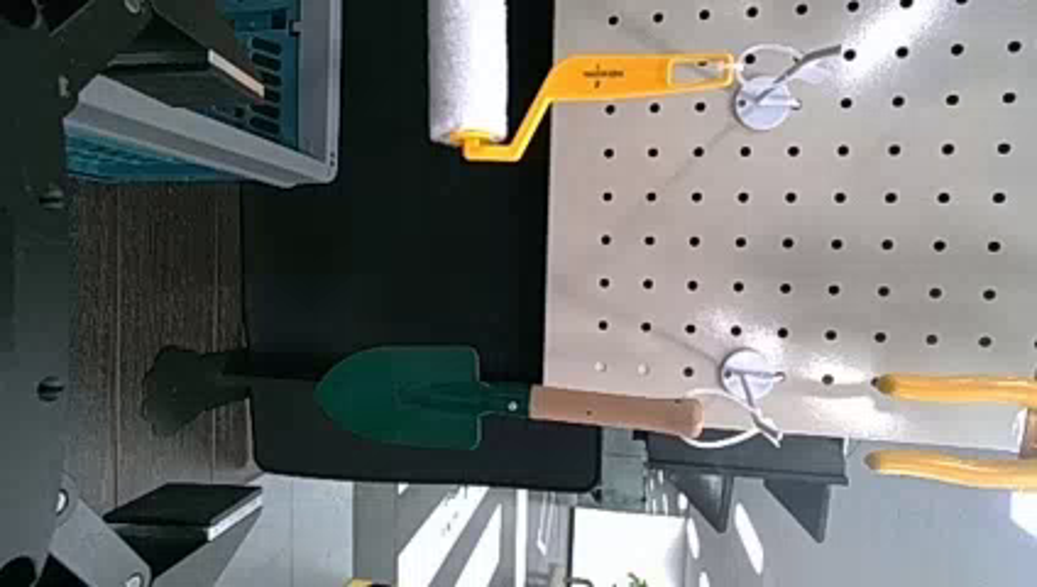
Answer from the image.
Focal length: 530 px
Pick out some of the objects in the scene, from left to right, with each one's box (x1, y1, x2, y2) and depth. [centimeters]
1. blue plastic crate: [66, 0, 298, 183], 28.4 cm
2. green garden trowel: [316, 347, 702, 450], 28.9 cm
3. yellow paint roller: [428, 0, 734, 161], 26.2 cm
4. yellow-handled tool: [450, 54, 734, 161], 27.4 cm
5. white pegboard: [545, 0, 1037, 450], 32.0 cm
6. metal pegboard hook: [685, 350, 785, 450], 33.9 cm
7. metal pegboard hook: [734, 44, 841, 130], 32.8 cm
8. yellow-handled tool: [866, 374, 1037, 489], 23.6 cm

